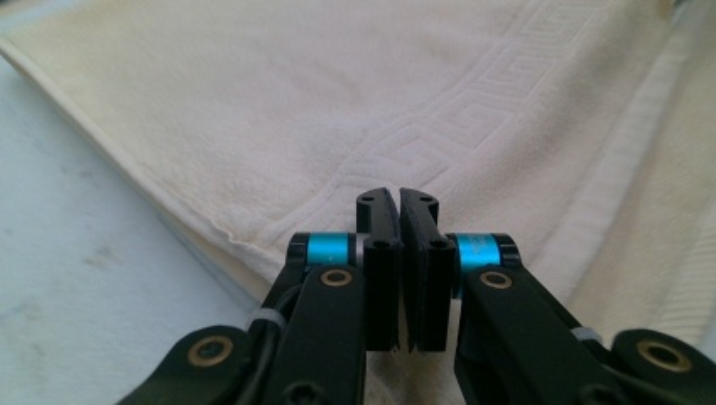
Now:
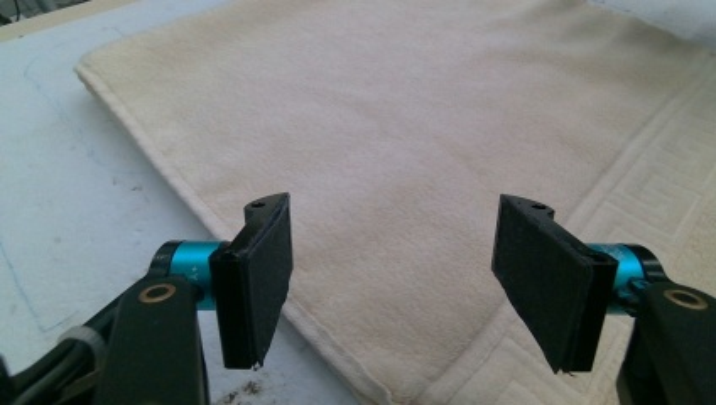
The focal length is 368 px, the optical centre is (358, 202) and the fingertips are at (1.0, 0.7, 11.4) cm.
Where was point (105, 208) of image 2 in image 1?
[55, 196]
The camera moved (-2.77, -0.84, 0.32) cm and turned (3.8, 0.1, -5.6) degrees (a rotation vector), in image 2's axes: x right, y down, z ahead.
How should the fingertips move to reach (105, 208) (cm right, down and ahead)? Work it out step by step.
Match in image 1: (55, 196)
Lens distortion: small
Corrected for the turn = (55, 196) rotated by (-3.8, -0.1, 5.6) degrees = (55, 191)
Shift in x = 55 - 105 = -50 px
Pixels from centre = 55 - 358 = -303 px
Depth = (focal length * move right - pixels from centre * move ahead) / shift = (368 * (-2.77) - (-303) * 0.32) / (-50) = (-1019.36 - (-96.96)) / (-50) = -922.4 / (-50) = 18.4 cm
Right of the camera = (x - centre x) * depth / focal length = (105 - 358) * 18.4 / 368 = -12.7 cm
Down from the camera = (y - centre y) * depth / focal length = (208 - 202) * 18.4 / 368 = 0.3 cm
Offset = (right, down, depth) - fingertips = (-12.7, 0.3, 18.4) - (1.0, 0.7, 11.4) = (-13.7, -0.4, 7.0) cm
Would closing now pinch that exact spot? no
